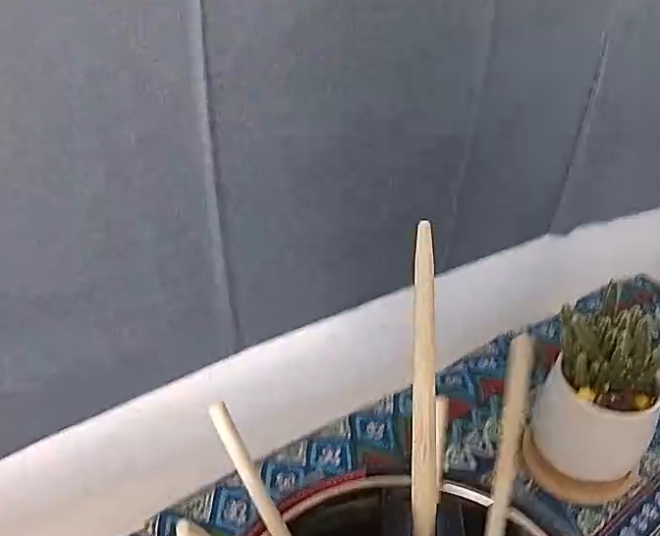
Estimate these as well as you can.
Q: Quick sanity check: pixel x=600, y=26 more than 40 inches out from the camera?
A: No
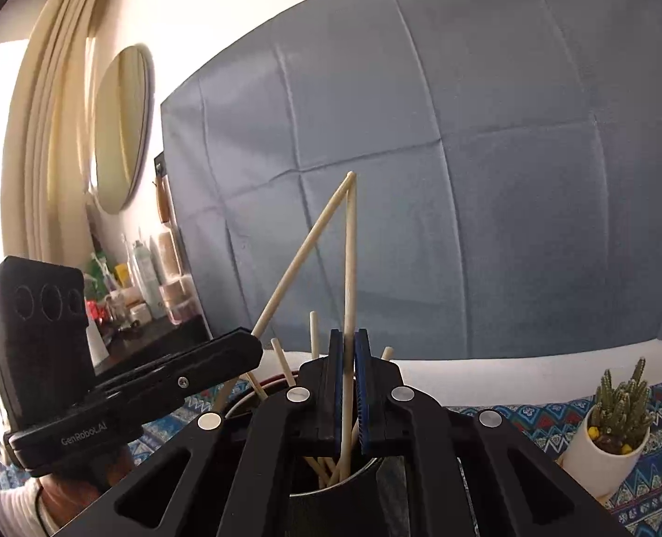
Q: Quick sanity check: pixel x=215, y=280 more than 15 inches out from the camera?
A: Yes
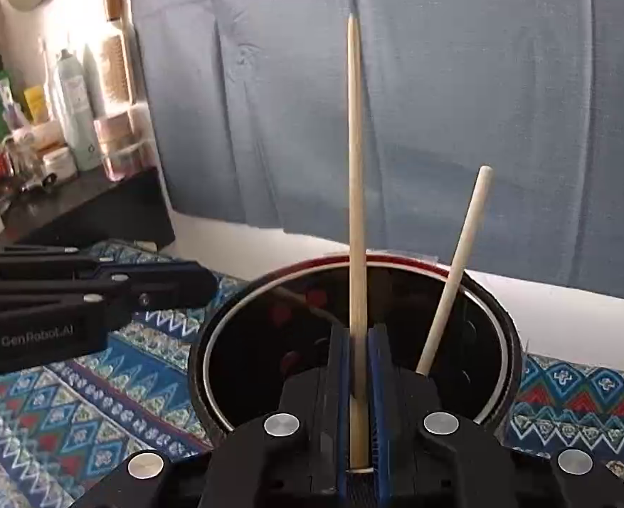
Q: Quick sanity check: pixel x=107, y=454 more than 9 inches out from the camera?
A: Yes
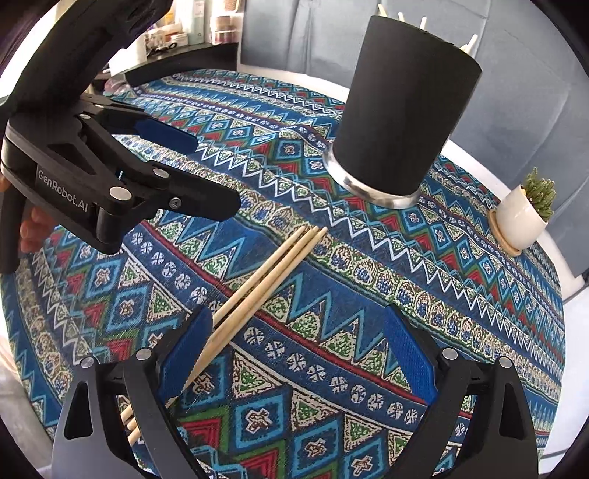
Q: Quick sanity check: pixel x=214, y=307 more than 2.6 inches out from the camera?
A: Yes
